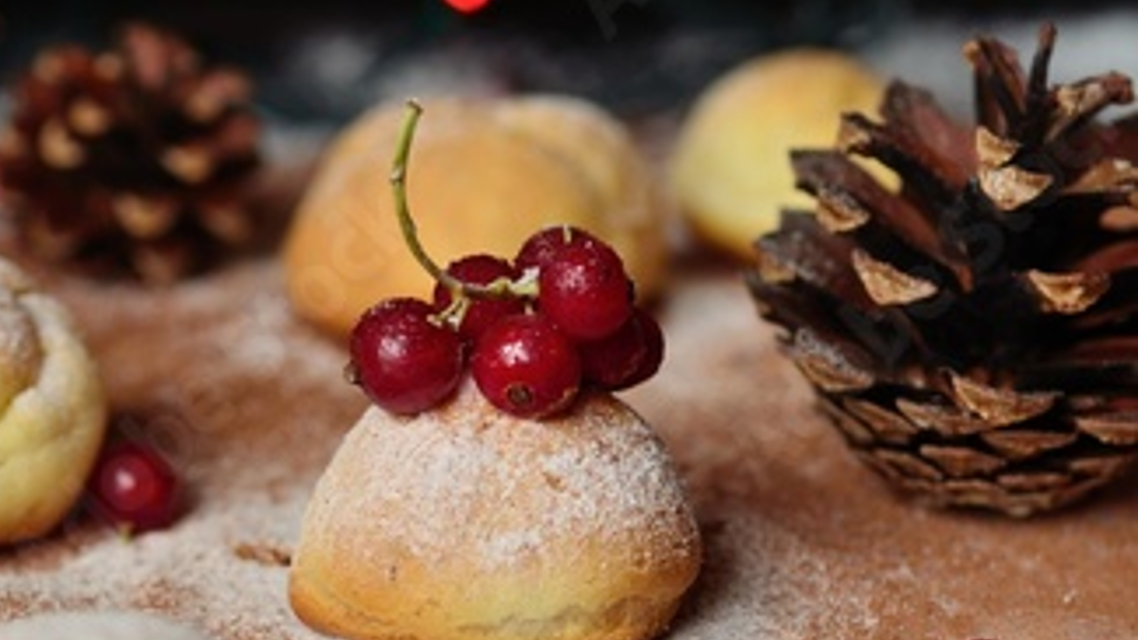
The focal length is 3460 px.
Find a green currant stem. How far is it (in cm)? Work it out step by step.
Pixel: (421, 253)
Edges: (397, 138), (477, 299)
Size in pixels = √((477 − 397)² + (299 − 138)²) = 180 px
Real size ≈ 2.1 cm
Distance = focal length × real size ÷ size in pixels = 3460 × 2.1 ÷ 180 = 40.4 cm
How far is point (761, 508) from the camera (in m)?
0.455
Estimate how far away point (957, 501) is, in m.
0.448
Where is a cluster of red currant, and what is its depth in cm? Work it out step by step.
Pixel: (505, 323)
Edges: (358, 323), (656, 323)
Size in pixels = 656 − 358 = 298 px
Real size ≈ 3.5 cm
Distance = focal length × real size ÷ size in pixels = 3460 × 3.5 ÷ 298 = 40.6 cm
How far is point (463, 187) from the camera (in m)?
0.496
